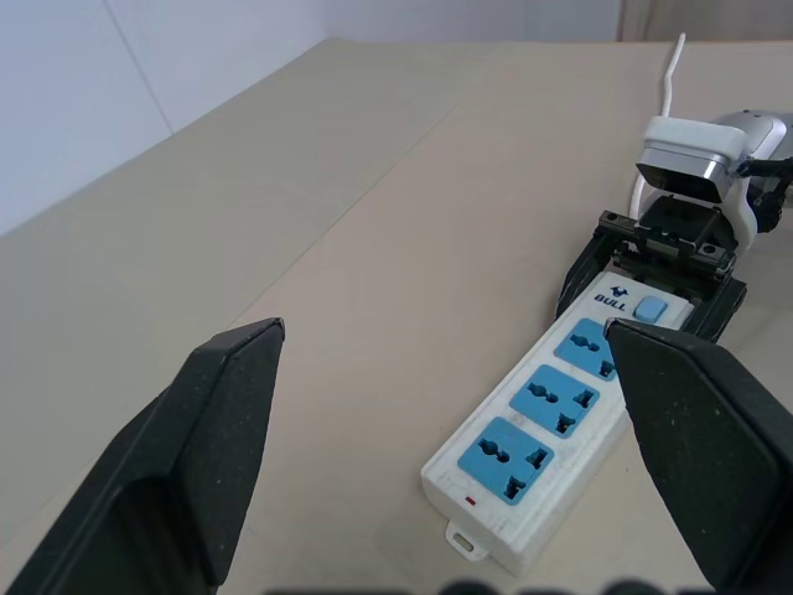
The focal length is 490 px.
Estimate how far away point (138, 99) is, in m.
0.623
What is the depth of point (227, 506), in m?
0.072
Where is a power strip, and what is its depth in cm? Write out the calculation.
Pixel: (504, 480)
Edge pixels: (506, 377), (607, 453)
Apparent span = sqrt((607 - 506)^2 + (453 - 377)^2) = 126 px
Actual span ≈ 6.1 cm
Depth = focal length * actual span / apparent span = 490 * 6.1 / 126 = 23.7 cm
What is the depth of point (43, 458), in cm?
32.4
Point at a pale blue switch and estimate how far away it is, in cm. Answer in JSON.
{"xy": [651, 306], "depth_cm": 27.2}
